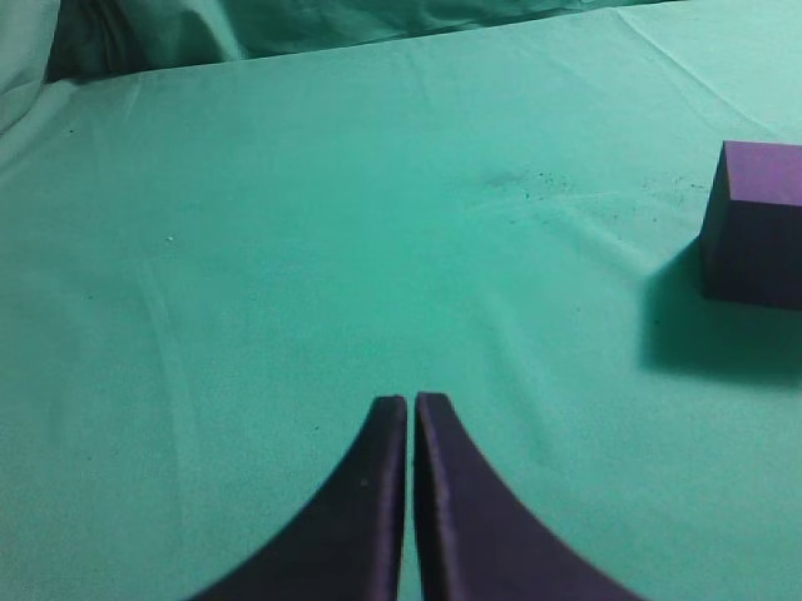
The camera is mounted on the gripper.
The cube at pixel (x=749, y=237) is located 24.7 cm from the end effector's fingertips.
